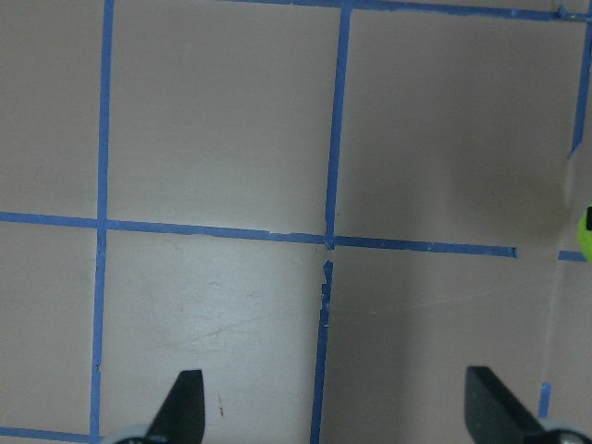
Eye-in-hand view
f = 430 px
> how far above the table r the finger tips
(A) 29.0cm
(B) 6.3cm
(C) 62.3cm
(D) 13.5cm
A
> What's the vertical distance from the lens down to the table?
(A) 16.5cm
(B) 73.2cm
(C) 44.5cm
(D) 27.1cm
C
